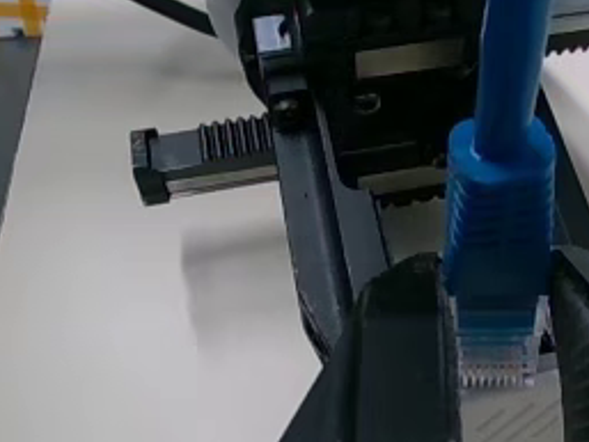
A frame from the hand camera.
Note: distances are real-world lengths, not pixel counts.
direct distance the spot at pixel (257, 60)–the spot at pixel (182, 72)	11.4cm
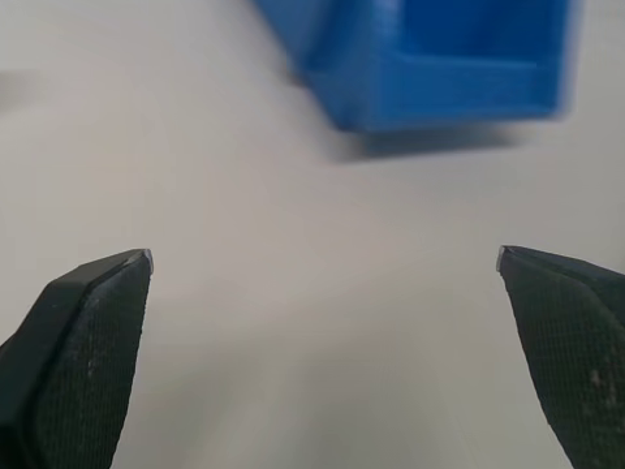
direct distance the spot at pixel (326, 87)–the spot at pixel (124, 399)	17.8cm
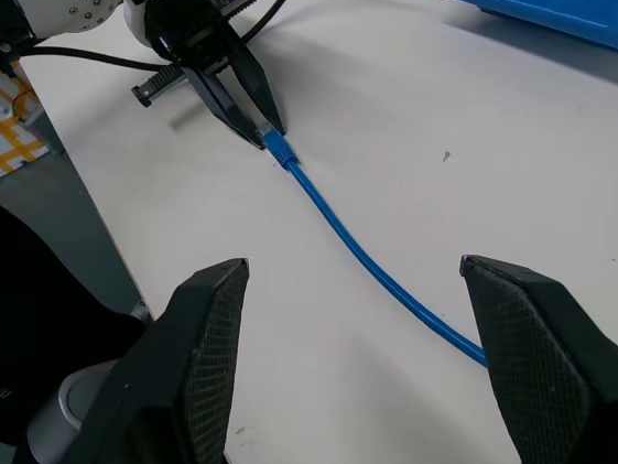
direct distance the spot at pixel (546, 301)–the spot at pixel (237, 51)	25.9cm
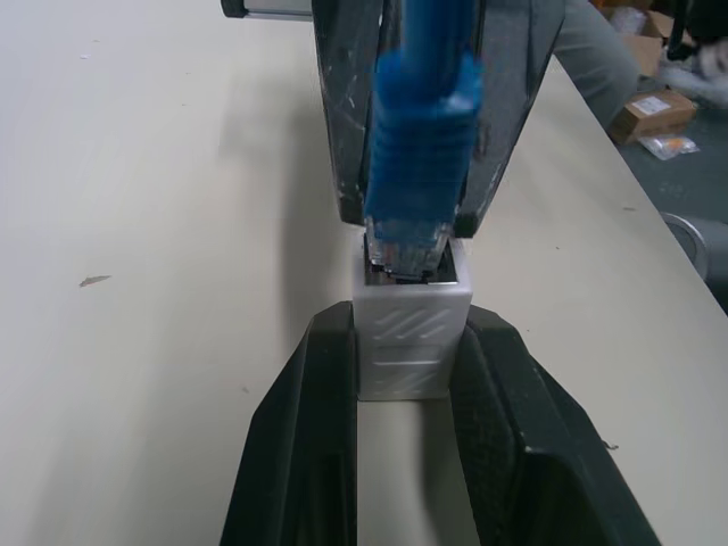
direct distance the spot at pixel (267, 125)–the spot at pixel (217, 167)	3.3cm
